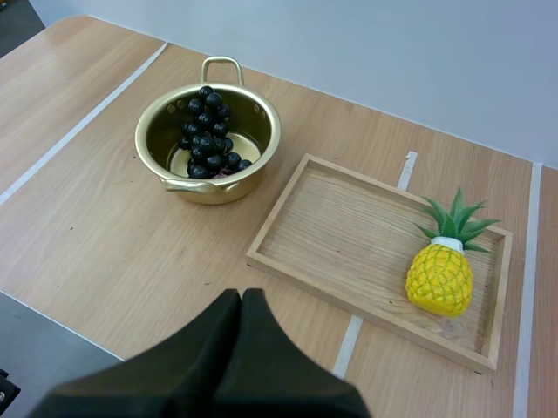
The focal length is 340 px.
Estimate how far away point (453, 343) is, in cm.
32.1
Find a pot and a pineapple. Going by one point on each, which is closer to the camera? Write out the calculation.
Pot: at (255, 124), depth ≈ 44.4 cm
Pineapple: at (438, 286), depth ≈ 31.0 cm
Depths: 31.0 < 44.4
Answer: pineapple
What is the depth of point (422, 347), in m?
0.341
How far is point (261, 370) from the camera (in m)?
0.064
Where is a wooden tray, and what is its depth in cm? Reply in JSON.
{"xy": [340, 237], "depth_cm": 39.4}
